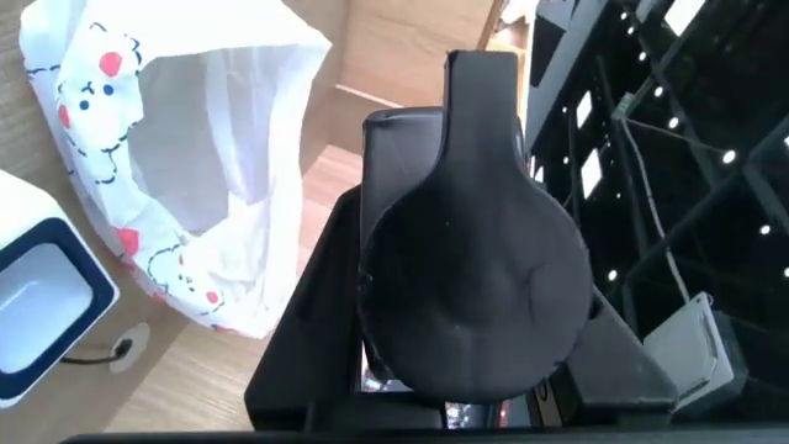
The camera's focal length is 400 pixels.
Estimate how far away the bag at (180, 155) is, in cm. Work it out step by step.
Actual size ≈ 22.9 cm
Endpoints: (55, 137), (300, 173)
Size in the image = √((300 − 55)² + (173 − 137)²) = 248 px
Distance from the camera = focal length × actual size ÷ size in the image = 400 × 22.9 ÷ 248 = 36.9 cm
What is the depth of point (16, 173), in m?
0.26
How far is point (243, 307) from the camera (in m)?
0.39
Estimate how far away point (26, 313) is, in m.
0.24
